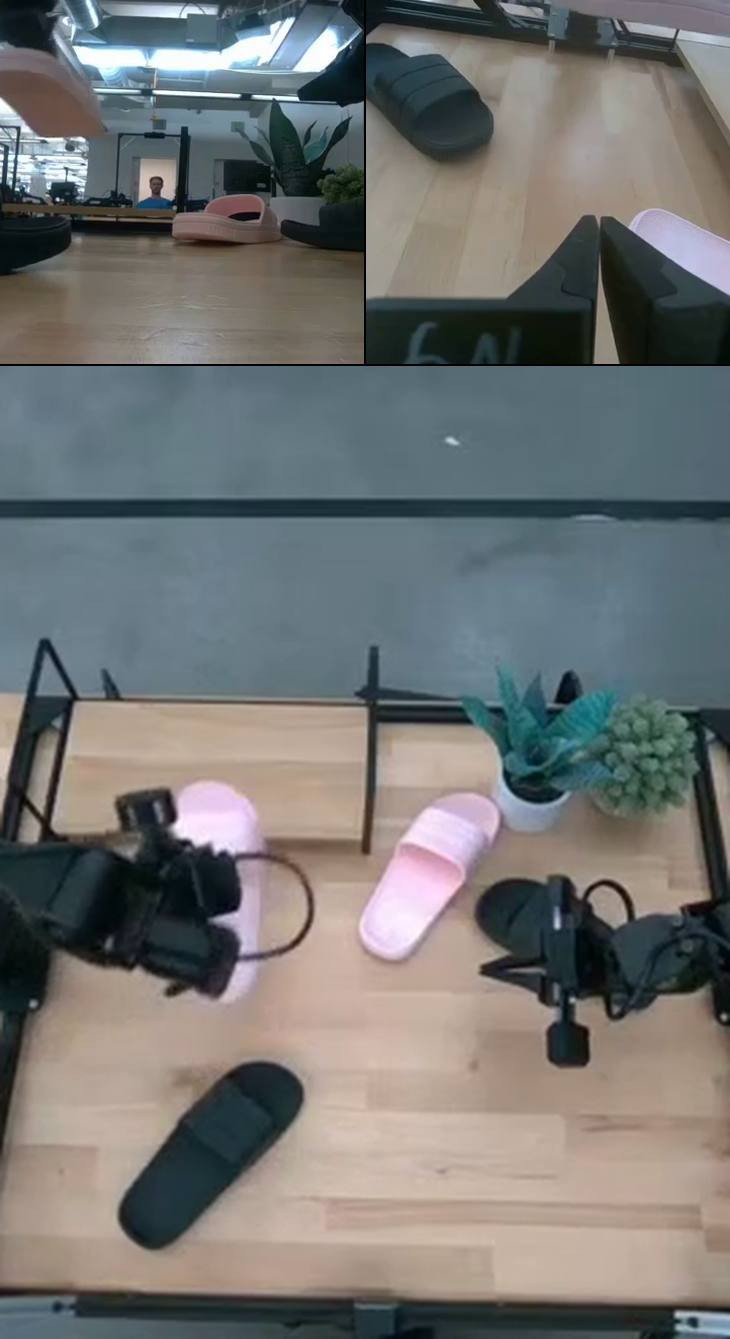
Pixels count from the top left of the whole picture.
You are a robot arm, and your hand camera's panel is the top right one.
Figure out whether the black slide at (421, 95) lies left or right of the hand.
left

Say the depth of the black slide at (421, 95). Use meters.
0.335 metres

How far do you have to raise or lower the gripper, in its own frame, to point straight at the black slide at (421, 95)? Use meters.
0.016 metres up

